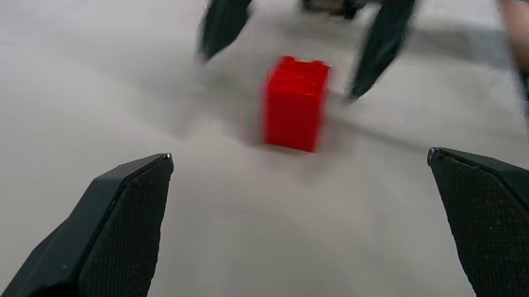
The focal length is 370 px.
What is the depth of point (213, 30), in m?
0.186
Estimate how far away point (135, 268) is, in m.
0.074
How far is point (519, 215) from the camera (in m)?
0.066
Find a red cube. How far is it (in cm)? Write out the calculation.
Pixel: (297, 85)
Edge pixels: (287, 147), (300, 61)
Span in the image = sqrt((300 - 287)^2 + (147 - 61)^2) = 87 px
Actual span ≈ 4.6 cm
Distance = focal length * actual span / span in the image = 370 * 4.6 / 87 = 19.6 cm
